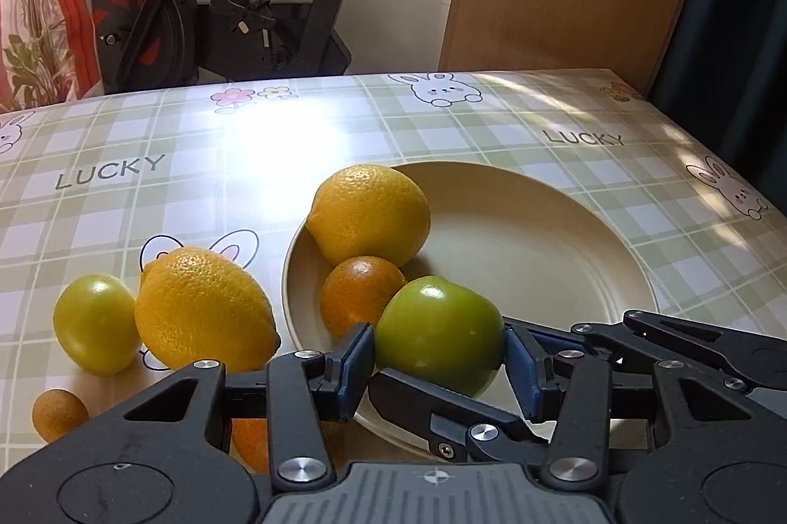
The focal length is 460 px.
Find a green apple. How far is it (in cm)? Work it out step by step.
Location: (441, 333)
Endpoints: (382, 314), (503, 352)
Size in the image = √((503 − 382)² + (352 − 314)²) = 127 px
Physical size ≈ 4.0 cm
Depth = focal length × physical size / size in the image = 460 × 4.0 / 127 = 14.5 cm
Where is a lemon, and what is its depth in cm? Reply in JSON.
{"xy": [199, 308], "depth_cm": 15.8}
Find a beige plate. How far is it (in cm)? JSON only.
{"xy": [506, 235], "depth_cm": 28.6}
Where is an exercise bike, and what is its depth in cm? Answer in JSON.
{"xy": [154, 33], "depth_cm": 92.9}
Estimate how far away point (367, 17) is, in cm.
123.6
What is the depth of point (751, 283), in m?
0.30
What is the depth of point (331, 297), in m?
0.19
